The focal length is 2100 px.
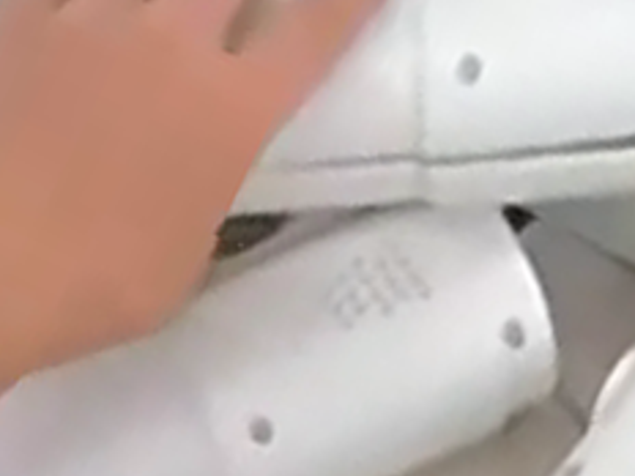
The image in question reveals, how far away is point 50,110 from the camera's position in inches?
19.68

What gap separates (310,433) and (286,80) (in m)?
0.10

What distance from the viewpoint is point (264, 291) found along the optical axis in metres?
0.58

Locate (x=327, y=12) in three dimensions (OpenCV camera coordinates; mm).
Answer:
(3, -60, 560)

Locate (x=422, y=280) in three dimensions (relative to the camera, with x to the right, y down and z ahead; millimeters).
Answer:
(29, 12, 573)

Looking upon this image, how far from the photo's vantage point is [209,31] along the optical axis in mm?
538

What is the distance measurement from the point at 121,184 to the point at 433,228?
4.52 inches

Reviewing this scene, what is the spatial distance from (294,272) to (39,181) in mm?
115

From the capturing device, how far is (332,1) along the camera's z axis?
0.56 metres

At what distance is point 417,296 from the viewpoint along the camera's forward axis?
57.0 cm

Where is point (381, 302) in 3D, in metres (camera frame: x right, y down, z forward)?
(0.018, 0.018, 0.573)

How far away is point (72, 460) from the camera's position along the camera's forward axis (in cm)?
55.5

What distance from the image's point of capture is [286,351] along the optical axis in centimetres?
56.7

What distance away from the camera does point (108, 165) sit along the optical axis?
49.7cm

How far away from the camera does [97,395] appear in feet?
1.86
